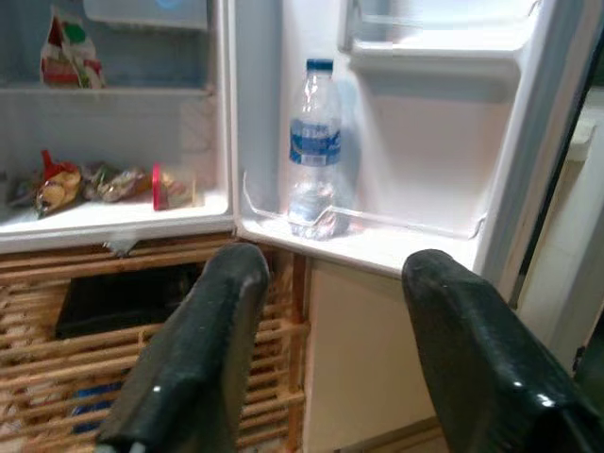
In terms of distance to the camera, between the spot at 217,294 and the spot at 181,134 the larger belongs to the spot at 181,134.
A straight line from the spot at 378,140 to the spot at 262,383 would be 23.9 inches long.
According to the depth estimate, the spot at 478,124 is 14.9 inches from the camera.
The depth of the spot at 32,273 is 20.6 inches.
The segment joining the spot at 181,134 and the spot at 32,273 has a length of 14.0 inches.
